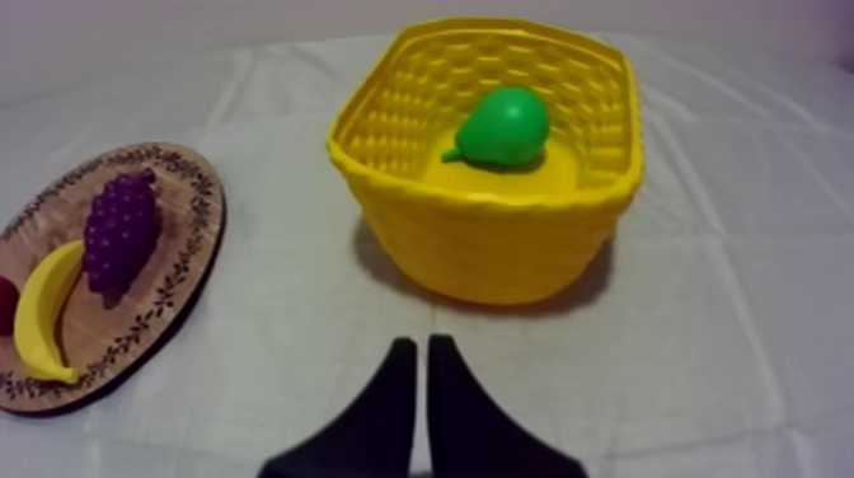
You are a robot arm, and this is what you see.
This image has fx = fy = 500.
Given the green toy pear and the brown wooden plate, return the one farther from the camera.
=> the green toy pear
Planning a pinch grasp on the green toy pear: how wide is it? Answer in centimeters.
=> 6.9 cm
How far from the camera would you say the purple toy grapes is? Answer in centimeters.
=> 32.3 cm
